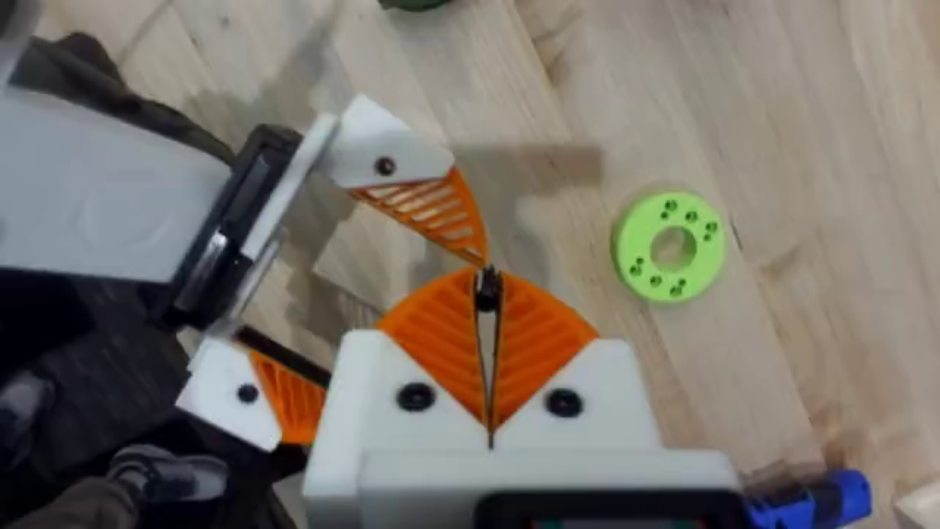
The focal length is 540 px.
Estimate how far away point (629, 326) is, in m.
0.454
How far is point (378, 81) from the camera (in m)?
0.407
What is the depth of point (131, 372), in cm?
134.1
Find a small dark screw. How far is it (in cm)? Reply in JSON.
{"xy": [416, 394], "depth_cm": 14.1}
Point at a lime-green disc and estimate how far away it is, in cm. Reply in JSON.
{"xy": [673, 213], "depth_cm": 41.8}
